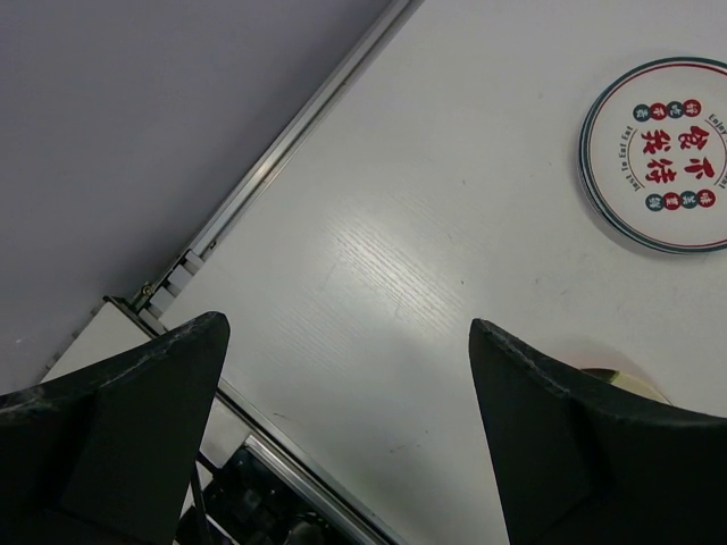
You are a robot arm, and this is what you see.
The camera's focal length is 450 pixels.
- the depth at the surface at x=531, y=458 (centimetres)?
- 9.4 centimetres.
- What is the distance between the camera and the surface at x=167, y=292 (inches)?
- 18.0 inches.
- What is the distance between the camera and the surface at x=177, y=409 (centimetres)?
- 11.3 centimetres.
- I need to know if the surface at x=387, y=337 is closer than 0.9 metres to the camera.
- Yes.
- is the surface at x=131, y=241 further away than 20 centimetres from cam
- Yes.
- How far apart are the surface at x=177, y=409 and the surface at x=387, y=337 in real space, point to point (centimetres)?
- 31.4 centimetres.
